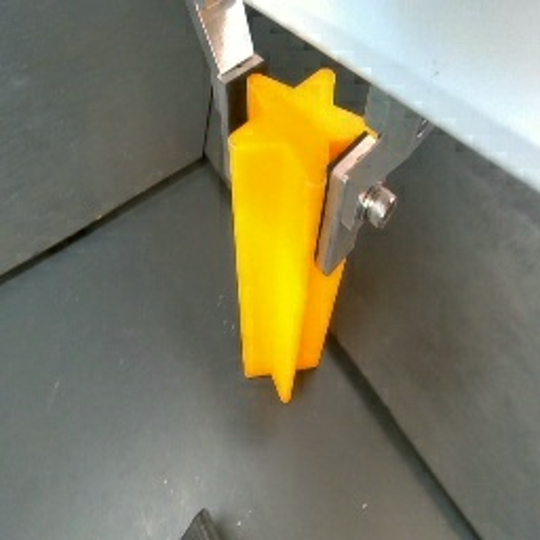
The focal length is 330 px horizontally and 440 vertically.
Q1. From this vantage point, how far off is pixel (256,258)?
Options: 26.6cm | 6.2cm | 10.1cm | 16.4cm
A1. 16.4cm

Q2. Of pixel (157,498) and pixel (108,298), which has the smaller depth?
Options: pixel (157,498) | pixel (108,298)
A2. pixel (157,498)

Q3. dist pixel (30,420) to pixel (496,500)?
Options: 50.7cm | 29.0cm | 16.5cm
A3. 29.0cm

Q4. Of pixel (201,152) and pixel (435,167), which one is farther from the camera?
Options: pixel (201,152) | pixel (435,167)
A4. pixel (201,152)

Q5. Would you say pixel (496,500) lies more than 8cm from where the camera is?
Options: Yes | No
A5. Yes

